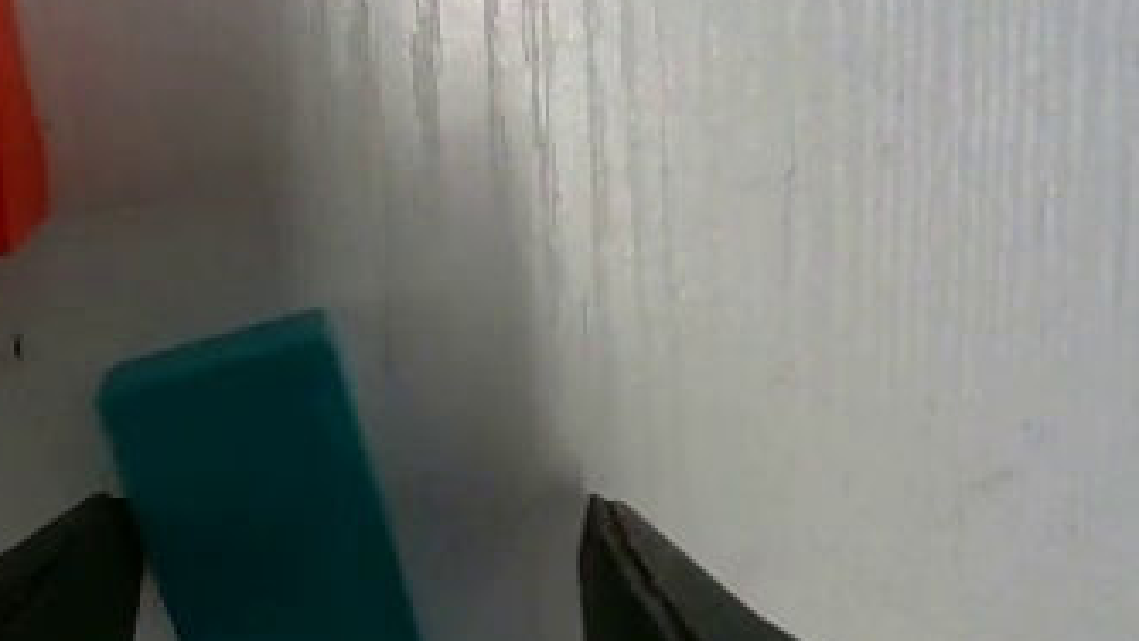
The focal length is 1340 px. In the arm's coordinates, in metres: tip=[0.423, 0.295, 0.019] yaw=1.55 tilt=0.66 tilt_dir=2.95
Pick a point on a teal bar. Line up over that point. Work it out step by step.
Teal bar: pixel (233, 431)
Spot straight below the gripper: (357, 530)
Error right in the image ≈ -0.013 m
Error up in the image ≈ 0.014 m
Image right, in the arm's axes = (cos(yaw), sin(yaw)) = (cos(1.55), sin(1.55)) = (0.021, 1.000)
Image up, in the arm's axes = (-sin(yaw), cos(yaw)) = (-1.000, 0.021)
Move = error right × image right + error up × image up = -0.013 × (0.021, 1.000) + 0.014 × (-1.000, 0.021) = (-0.014, -0.013) m
Goal = tip + move = (0.423, 0.295) + (-0.014, -0.013) = (0.409, 0.282) m
Length of the move = √((-0.014)² + (-0.013)²) = 0.019 m
Lined up before the move (within 0.02 m)? 0.019 < 0.02, so yes
